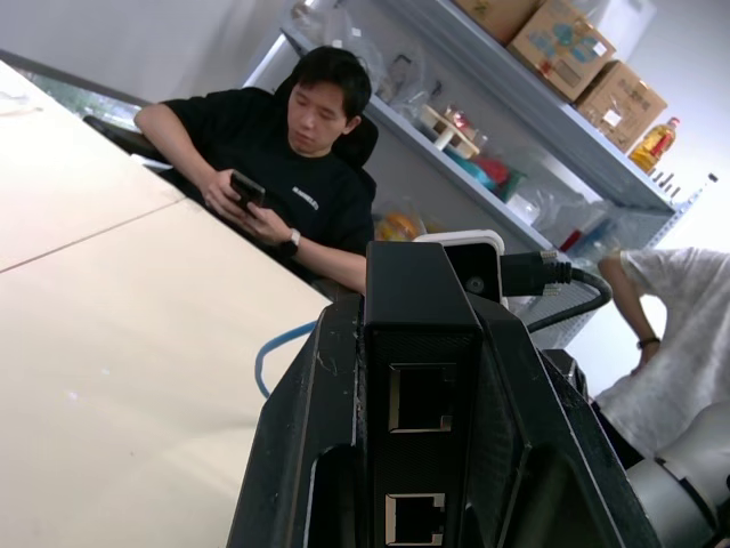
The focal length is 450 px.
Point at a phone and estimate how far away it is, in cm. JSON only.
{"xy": [246, 188], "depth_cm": 86.5}
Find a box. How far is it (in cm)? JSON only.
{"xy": [617, 103], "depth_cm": 148.4}
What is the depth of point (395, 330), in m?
0.07
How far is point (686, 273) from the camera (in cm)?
113.5
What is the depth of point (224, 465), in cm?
30.7
